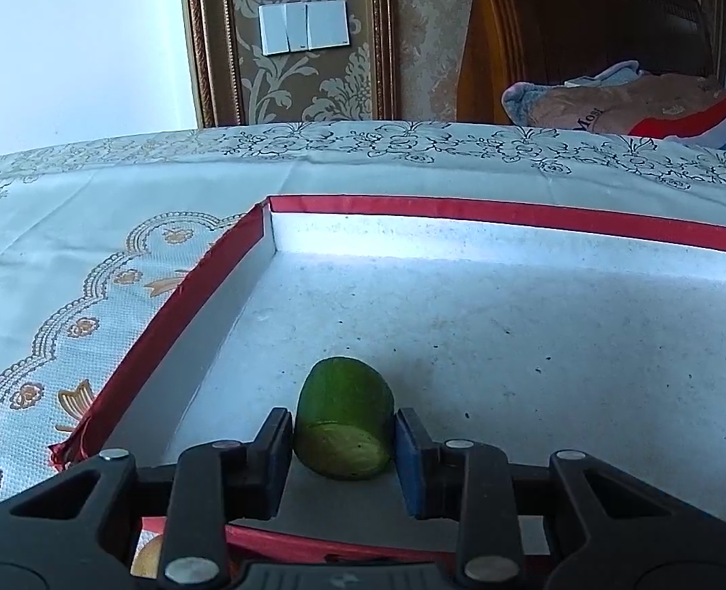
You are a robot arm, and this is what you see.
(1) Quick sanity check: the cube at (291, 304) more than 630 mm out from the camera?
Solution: Not visible
(2) Which of the red-rimmed tray at (485, 212) and the surface at (674, 349) is at the greater distance from the camera?
Solution: The red-rimmed tray at (485, 212)
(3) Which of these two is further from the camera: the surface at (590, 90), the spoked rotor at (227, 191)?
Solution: No spoked rotor in view
(4) Estimate the distance between the camera and the surface at (122, 485).
Solution: 81 mm
(5) How far from the camera would you say the surface at (178, 235) is?
Solution: 327 mm
